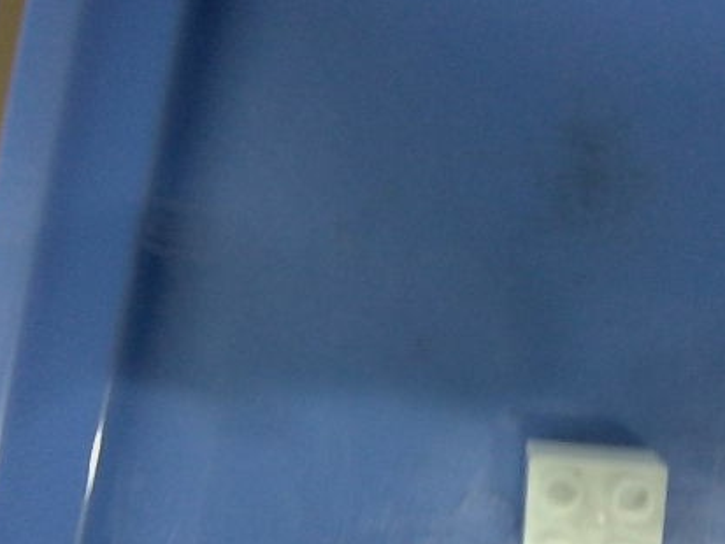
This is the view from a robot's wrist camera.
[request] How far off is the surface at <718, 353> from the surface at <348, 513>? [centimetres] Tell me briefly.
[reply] My estimate is 11.6 centimetres.
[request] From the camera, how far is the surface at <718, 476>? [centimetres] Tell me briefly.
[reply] The depth is 21.9 centimetres.
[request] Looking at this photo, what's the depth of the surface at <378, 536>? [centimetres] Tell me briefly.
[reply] 24.0 centimetres.
